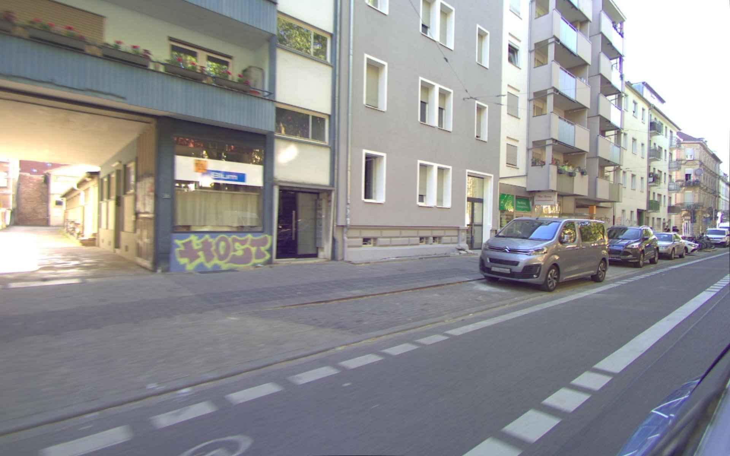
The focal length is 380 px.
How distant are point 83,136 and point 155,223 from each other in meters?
5.04

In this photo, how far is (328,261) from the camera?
12.5 meters

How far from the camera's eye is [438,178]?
1698cm

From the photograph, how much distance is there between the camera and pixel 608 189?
26849 millimetres

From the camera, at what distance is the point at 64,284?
24.7 feet

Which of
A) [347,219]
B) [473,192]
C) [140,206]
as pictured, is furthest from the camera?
[473,192]

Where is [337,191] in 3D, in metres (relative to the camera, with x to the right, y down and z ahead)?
(-0.79, -1.05, 12.84)

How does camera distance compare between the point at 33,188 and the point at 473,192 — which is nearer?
the point at 473,192

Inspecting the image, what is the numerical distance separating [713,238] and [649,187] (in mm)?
9593

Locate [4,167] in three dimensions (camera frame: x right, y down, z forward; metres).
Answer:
(-47.39, -7.23, 50.26)

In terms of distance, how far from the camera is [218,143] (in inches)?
442

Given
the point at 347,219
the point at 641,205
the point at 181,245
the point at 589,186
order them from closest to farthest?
the point at 181,245, the point at 347,219, the point at 589,186, the point at 641,205

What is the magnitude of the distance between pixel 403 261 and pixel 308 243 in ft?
11.2

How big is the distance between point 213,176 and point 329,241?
426 centimetres

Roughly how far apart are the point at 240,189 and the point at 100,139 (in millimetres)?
5193

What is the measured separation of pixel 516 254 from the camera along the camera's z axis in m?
9.58

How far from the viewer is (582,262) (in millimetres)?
10488

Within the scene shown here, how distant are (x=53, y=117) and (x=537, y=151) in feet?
75.6

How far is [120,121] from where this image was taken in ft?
32.8

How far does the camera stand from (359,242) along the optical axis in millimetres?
13584

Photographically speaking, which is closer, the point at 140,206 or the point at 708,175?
the point at 140,206

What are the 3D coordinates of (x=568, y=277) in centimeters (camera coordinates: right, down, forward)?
(546, 135, 989)

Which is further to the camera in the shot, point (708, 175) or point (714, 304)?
point (708, 175)
